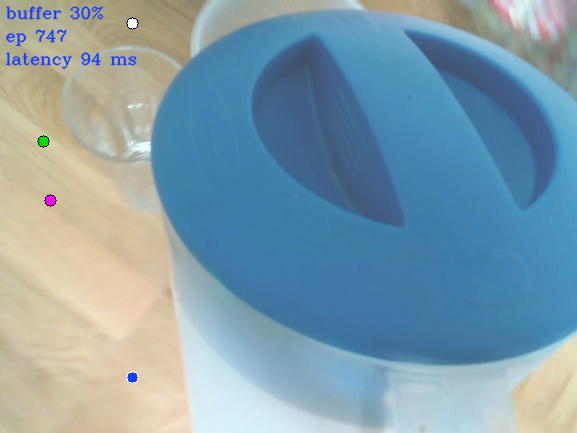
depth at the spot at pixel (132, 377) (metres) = 0.45
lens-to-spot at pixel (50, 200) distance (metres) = 0.48
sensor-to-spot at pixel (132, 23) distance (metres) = 0.54
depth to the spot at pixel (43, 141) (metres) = 0.49
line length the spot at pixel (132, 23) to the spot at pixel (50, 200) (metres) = 0.19
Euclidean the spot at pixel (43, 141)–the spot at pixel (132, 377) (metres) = 0.22
